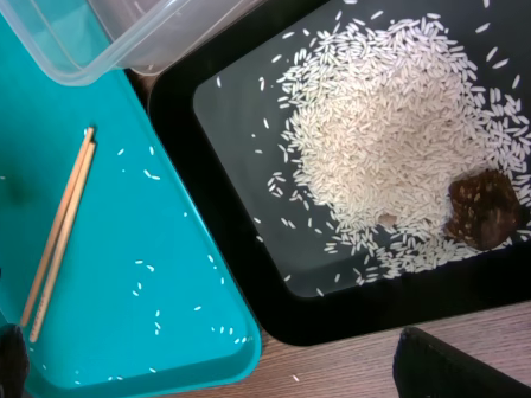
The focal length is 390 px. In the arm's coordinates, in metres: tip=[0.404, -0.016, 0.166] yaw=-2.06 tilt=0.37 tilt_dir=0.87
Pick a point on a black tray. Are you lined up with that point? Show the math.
Black tray: pixel (529, 271)
Spot straight below the gripper: (305, 176)
Offset right in the picture ≈ 0.124 m
Offset up in the picture ≈ -0.040 m
Picture right, in the arm's axes = (cos(yaw), sin(yaw)) = (cos(-2.06), sin(-2.06)) = (-0.470, -0.883)
Picture up, in the arm's axes = (-sin(yaw), cos(yaw)) = (0.883, -0.470)
Move = offset right · picture right + offset up · picture up = 0.124 · (-0.470, -0.883) + (-0.040) · (0.883, -0.470) = (-0.094, -0.091) m
Target = tip + move = (0.404, -0.016) + (-0.094, -0.091) = (0.310, -0.107) m
Length of the move = √((-0.094)² + (-0.091)²) = 0.131 m
Lined up (within 0.02 m)? 0.131 ≥ 0.02, so no
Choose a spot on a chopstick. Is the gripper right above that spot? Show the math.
Chopstick: pixel (89, 132)
Spot straight below the gripper: (305, 176)
Offset right in the picture ≈ -0.162 m
Offset up in the picture ≈ 0.018 m
Picture right, in the arm's axes = (cos(yaw), sin(yaw)) = (cos(-2.06), sin(-2.06)) = (-0.470, -0.883)
Picture up, in the arm's axes = (-sin(yaw), cos(yaw)) = (0.883, -0.470)
Move = offset right · picture right + offset up · picture up = -0.162 · (-0.470, -0.883) + 0.018 · (0.883, -0.470) = (0.092, 0.135) m
Target = tip + move = (0.404, -0.016) + (0.092, 0.135) = (0.496, 0.119) m
Length of the move = √(0.092² + 0.135²) = 0.163 m
Lined up (within 0.02 m)? 0.163 ≥ 0.02, so no
